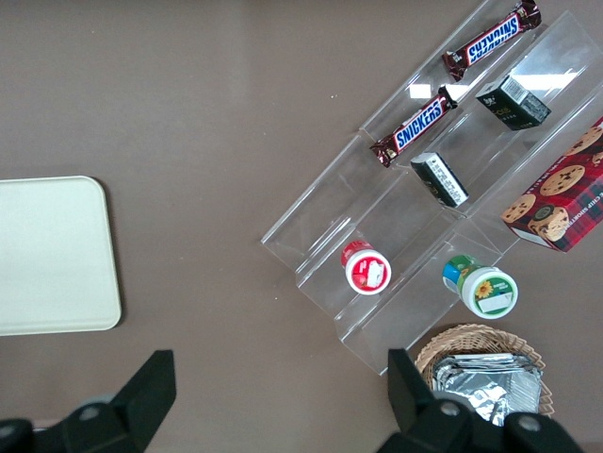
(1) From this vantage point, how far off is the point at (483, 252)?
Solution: Roughly 53.2 cm.
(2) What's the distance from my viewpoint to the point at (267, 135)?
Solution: 58.5 cm from the camera.
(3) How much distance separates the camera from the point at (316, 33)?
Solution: About 56.1 cm.
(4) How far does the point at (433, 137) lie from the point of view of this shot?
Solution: The depth is 56.5 cm.
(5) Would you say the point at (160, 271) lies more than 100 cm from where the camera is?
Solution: no
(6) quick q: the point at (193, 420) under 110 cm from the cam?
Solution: yes
